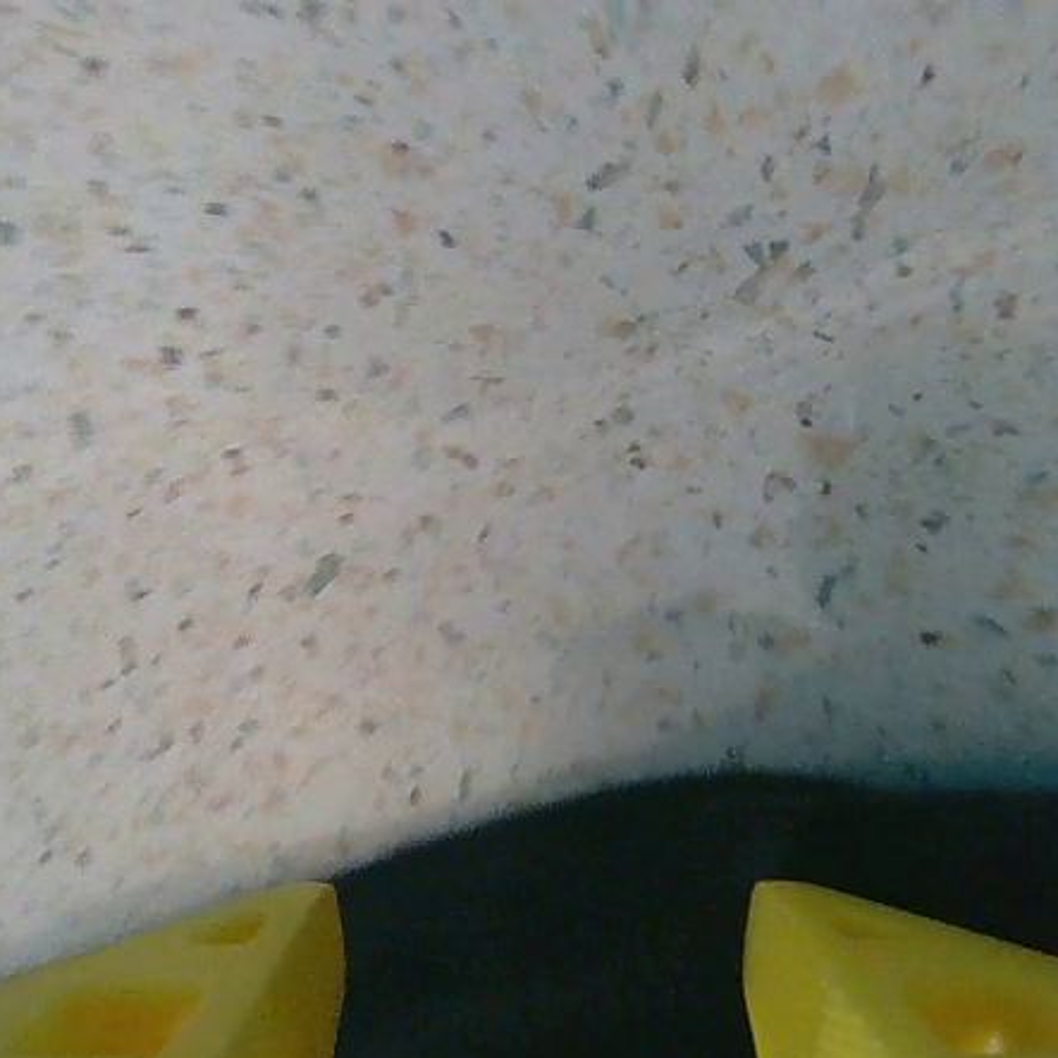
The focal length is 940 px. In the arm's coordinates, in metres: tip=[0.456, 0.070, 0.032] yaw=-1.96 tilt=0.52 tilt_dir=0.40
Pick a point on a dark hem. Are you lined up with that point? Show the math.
Dark hem: at (548, 956)
Spot straight below the gripper: (607, 854)
Error right in the image ≈ -0.006 m
Error up in the image ≈ -0.013 m
Image right, in the arm's axes = (cos(yaw), sin(yaw)) = (cos(-1.96), sin(-1.96)) = (-0.379, -0.925)
Image up, in the arm's axes = (-sin(yaw), cos(yaw)) = (0.925, -0.379)
Move = error right × image right + error up × image up = -0.006 × (-0.379, -0.925) + (-0.013) × (0.925, -0.379) = (-0.010, 0.010) m
Target = tip + move = (0.456, 0.070) + (-0.010, 0.010) = (0.446, 0.080) m
Length of the move = √((-0.010)² + 0.010²) = 0.014 m
Lined up (within 0.02 m)? 0.014 < 0.02, so yes
